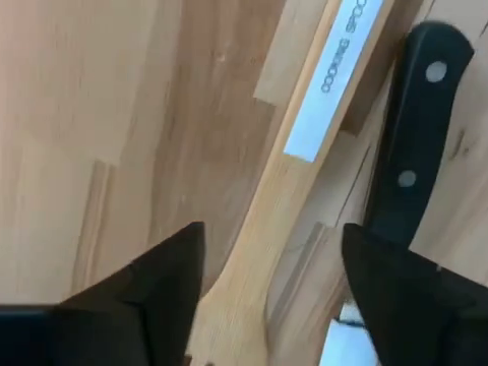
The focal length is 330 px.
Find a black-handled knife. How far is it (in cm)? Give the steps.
Position in the image: (438, 51)
Opposite edges: (385, 123), (444, 140)
Span in the image = √((444 - 385)² + (140 - 123)²) = 61 px
Real span ≈ 2.0 cm
Depth = focal length × real span / span in the image = 330 × 2.0 / 61 = 10.8 cm
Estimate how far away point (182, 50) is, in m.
0.126
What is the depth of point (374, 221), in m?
0.123
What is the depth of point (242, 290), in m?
0.130
